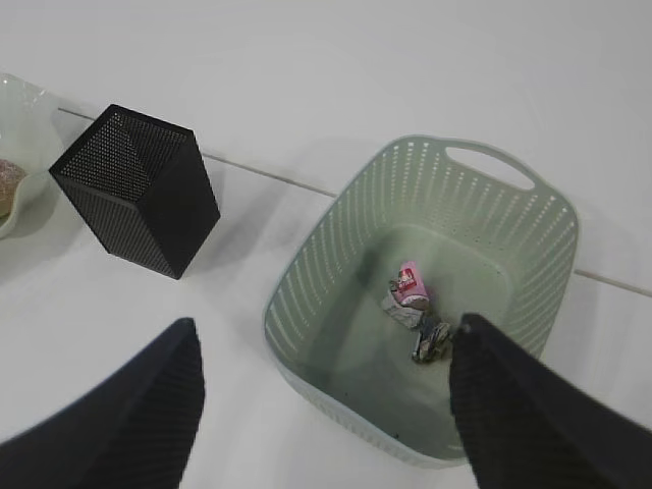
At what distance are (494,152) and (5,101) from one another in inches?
17.76

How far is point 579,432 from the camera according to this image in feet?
0.234

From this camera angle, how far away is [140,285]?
41.3cm

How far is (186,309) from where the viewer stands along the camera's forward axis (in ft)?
1.314

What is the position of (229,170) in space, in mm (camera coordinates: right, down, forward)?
(-95, -52, 481)

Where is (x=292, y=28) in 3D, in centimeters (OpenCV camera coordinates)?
(-4.2, -23.5, 59.9)

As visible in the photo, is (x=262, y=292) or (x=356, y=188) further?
(x=262, y=292)

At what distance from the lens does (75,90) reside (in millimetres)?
547

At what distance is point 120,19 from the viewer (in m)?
0.613

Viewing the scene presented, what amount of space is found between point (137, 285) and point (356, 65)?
33.1 cm

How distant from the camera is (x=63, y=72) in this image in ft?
1.847

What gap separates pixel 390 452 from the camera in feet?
1.033

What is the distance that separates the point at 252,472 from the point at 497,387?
287 mm

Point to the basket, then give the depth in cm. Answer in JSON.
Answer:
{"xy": [336, 256], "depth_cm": 38.6}

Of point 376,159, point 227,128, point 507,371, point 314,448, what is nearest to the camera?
point 507,371

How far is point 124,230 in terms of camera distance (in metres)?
0.373

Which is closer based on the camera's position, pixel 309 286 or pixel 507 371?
pixel 507 371

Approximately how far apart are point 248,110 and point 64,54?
0.238 m
